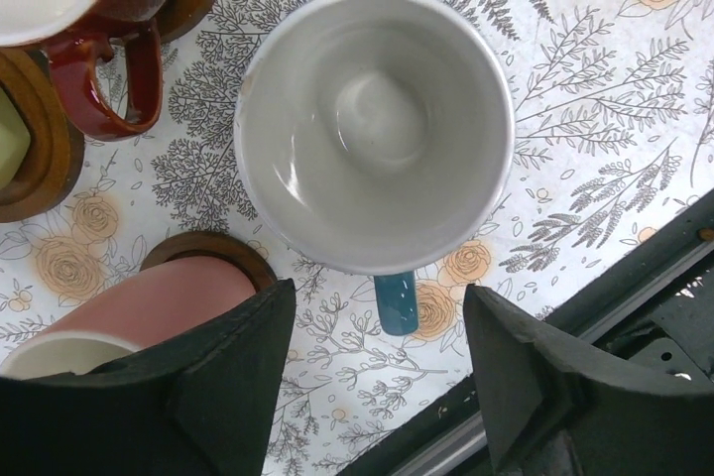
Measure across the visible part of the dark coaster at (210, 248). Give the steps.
Real size ≈ 7.0 cm
Edge pixels: (155, 247), (271, 268)
Size in the image = √((271 − 155)² + (268 − 247)²) = 118 px
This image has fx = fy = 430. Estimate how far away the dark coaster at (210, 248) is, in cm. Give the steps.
Distance from the camera = focal length × real size / size in the image = 430 × 7.0 / 118 = 25.5 cm
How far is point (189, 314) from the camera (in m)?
0.183
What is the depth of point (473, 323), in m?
0.138
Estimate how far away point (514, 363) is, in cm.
9.6
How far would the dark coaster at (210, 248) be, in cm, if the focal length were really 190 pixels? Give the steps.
Distance from the camera = focal length × real size / size in the image = 190 × 7.0 / 118 = 11.3 cm
